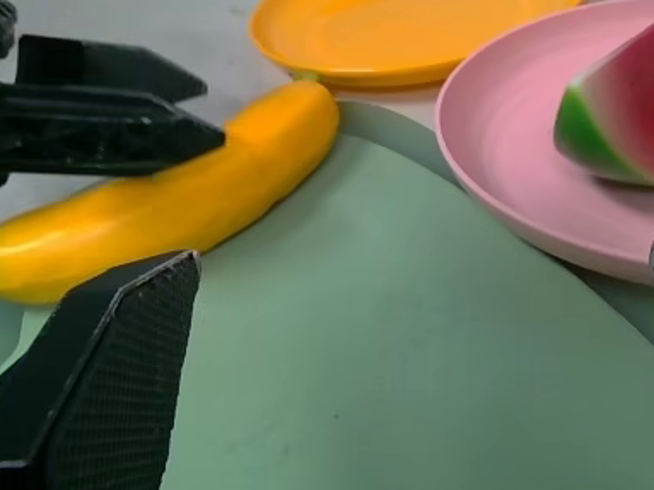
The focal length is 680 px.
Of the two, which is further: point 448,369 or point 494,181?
point 494,181

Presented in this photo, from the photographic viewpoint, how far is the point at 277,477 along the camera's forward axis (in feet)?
0.61

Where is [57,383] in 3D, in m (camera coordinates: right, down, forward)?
(-0.026, 0.013, 0.065)

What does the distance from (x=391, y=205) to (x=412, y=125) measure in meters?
0.06

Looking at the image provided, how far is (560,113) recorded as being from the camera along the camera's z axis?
21.1 centimetres

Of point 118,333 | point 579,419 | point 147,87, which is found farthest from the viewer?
point 147,87

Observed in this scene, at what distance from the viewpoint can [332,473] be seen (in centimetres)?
18.4

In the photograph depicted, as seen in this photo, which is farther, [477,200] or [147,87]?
[147,87]

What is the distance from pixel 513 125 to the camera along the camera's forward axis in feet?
0.91

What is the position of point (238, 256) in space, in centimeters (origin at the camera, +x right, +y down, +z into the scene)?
(-3.4, 0.4, 26.2)

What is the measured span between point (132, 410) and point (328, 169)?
0.22 meters

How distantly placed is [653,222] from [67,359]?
0.20m

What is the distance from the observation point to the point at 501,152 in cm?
26.5

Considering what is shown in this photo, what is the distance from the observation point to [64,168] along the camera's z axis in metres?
0.24

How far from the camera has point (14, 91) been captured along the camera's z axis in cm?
22.9

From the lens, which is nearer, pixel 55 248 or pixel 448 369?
pixel 448 369

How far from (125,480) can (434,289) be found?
0.16 metres

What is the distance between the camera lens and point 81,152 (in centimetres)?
24.1

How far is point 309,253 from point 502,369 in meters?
0.09

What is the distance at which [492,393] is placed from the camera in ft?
0.62

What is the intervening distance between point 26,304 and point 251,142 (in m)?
0.10

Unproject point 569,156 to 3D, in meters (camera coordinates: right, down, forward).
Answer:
(0.082, -0.030, 0.222)

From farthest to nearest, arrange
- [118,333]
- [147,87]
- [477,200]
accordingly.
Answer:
[147,87] > [477,200] > [118,333]
